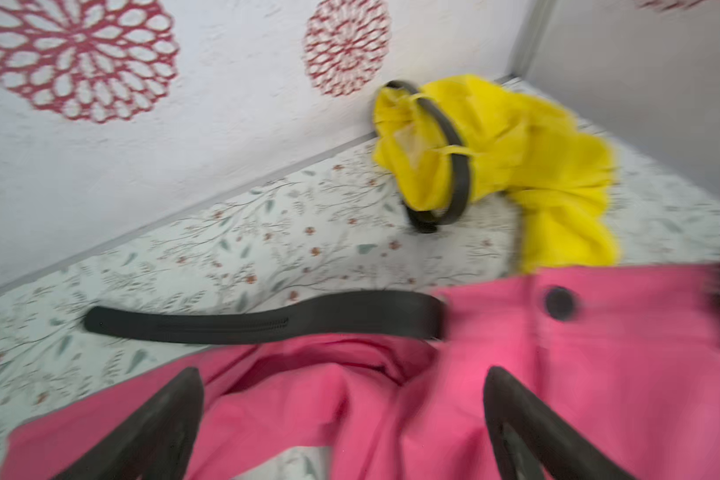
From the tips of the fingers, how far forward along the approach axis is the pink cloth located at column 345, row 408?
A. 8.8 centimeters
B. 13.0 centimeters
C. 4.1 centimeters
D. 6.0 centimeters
B.
